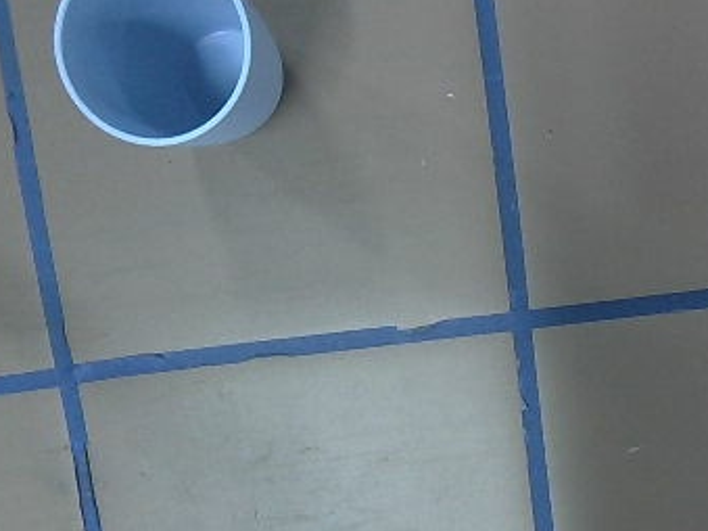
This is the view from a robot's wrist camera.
**How far back from the lens is point (126, 203)?
A. 183.5 cm
B. 27.9 cm
C. 52.3 cm
D. 98.0 cm**
C

**I want to know how far point (247, 189) is from point (78, 93).
A. 11.2 cm
B. 19.7 cm**
A

**For point (17, 506) and point (78, 93), which is farther from the camera?
A. point (17, 506)
B. point (78, 93)**
A

